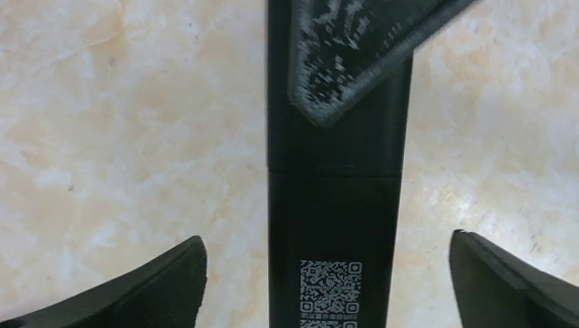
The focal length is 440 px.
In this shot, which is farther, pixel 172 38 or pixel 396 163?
pixel 172 38

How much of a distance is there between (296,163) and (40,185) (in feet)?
0.908

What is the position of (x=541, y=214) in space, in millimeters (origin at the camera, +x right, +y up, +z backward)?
(193, -38, -316)

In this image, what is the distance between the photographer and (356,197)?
123 millimetres

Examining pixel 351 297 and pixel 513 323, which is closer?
pixel 513 323

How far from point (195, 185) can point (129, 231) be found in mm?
56

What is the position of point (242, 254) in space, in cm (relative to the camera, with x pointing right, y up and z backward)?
(-3.3, -6.5, -31.7)

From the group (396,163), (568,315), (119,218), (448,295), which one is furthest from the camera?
(119,218)

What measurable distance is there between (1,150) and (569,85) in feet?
1.449

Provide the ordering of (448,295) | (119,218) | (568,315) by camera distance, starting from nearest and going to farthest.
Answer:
(568,315) → (448,295) → (119,218)

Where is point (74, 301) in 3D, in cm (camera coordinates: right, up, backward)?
(-4.7, -3.0, -9.9)

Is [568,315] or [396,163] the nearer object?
[568,315]

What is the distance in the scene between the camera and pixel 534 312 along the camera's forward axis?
0.265ft

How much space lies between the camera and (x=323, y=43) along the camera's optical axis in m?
0.106

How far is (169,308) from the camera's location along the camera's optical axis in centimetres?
12.1

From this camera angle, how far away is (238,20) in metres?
0.359

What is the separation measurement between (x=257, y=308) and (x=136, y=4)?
0.832 feet

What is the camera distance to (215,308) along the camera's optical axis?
308mm

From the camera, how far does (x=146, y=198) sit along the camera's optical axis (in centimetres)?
32.8

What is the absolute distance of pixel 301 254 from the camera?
0.128 meters

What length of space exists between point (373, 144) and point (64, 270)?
11.02 inches

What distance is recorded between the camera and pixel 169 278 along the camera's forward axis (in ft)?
0.400

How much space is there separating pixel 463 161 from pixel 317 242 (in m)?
0.239
